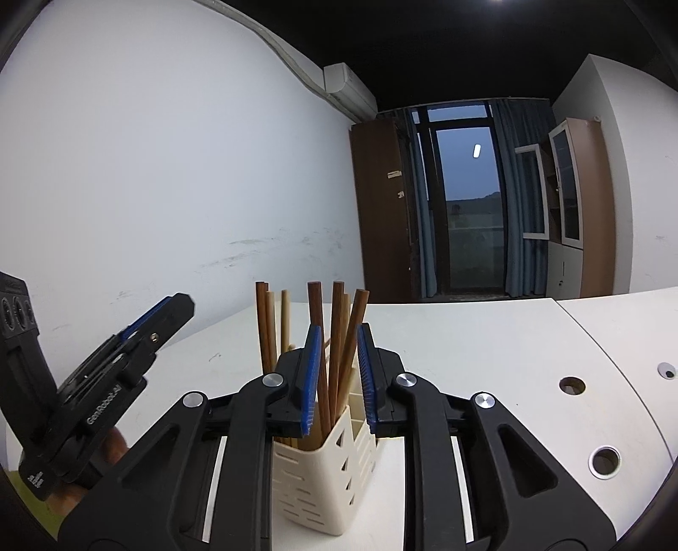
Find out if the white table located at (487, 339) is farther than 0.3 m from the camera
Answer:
Yes
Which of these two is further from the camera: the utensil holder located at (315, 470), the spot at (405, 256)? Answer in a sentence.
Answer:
The spot at (405, 256) is the more distant one.
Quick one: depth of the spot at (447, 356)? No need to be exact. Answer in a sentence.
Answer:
I'd say 0.50 m.
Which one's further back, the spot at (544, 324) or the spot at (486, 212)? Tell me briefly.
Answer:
Looks like the spot at (486, 212).
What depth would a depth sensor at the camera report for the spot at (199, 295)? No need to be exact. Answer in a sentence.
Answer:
It's about 0.82 m away.
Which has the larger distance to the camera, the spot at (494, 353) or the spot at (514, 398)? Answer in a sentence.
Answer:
The more distant is the spot at (494, 353).
